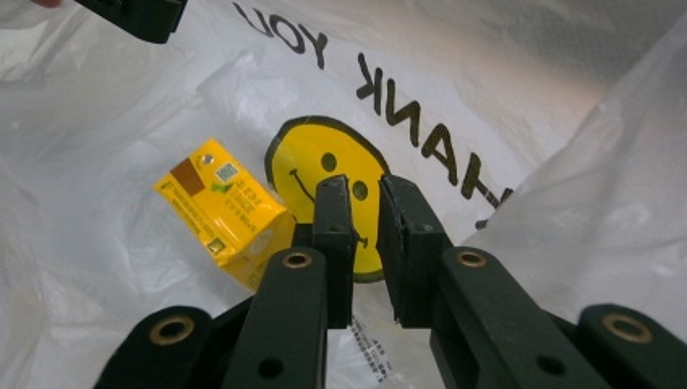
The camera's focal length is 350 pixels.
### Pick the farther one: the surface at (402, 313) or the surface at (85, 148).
the surface at (85, 148)

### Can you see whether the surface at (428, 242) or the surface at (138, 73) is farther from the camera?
the surface at (138, 73)

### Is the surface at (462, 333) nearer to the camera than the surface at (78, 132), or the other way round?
the surface at (462, 333)

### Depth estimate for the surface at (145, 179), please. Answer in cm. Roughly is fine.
32 centimetres

